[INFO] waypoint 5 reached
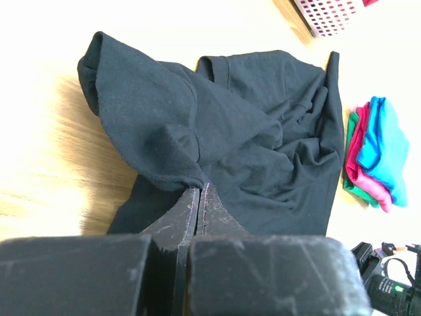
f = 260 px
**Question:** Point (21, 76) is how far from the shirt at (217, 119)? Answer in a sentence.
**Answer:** Point (21, 76) lies at a distance from the shirt at (217, 119) of about 6.2 inches.

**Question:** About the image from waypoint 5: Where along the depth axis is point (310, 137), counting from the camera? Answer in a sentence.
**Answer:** The distance between the camera and point (310, 137) comes out to 18.2 inches.

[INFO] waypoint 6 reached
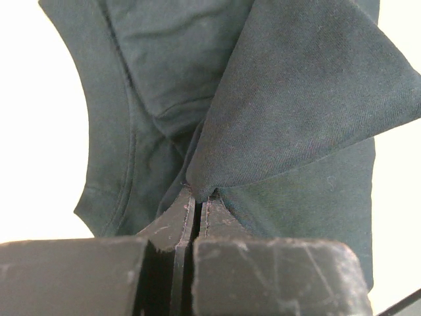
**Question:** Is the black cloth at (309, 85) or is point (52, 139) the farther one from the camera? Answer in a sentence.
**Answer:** Between the black cloth at (309, 85) and point (52, 139), the object deeper in the scene is point (52, 139).

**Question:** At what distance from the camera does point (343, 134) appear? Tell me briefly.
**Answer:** Point (343, 134) is at a depth of 5.3 inches.

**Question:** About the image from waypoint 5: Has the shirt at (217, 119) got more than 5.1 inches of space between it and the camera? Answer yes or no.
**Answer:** Yes

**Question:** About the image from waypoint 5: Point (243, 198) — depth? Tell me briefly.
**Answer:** From the lens, point (243, 198) is about 13.1 inches away.

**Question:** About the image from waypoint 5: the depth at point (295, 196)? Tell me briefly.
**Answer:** The depth of point (295, 196) is 16.4 inches.

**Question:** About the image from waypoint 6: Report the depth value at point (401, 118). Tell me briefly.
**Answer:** The camera depth at point (401, 118) is 5.3 inches.

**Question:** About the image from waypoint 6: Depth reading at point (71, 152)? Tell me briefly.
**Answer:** Measured from the camera, point (71, 152) is 6.8 inches away.

